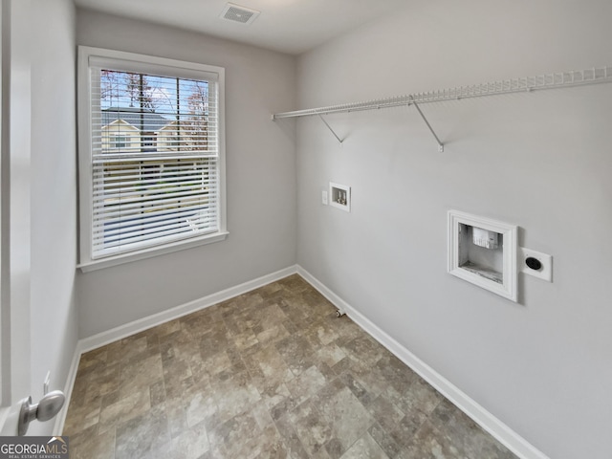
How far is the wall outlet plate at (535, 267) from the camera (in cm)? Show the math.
Endpoints: (519, 247), (551, 282)
Actual span ≈ 22.0 cm
Apparent span = √((551 − 519)² + (282 − 247)²) = 47 px
Focal length ≈ 290 px
Distance = focal length × actual span / apparent span = 290 × 22.0 / 47 = 135.7 cm
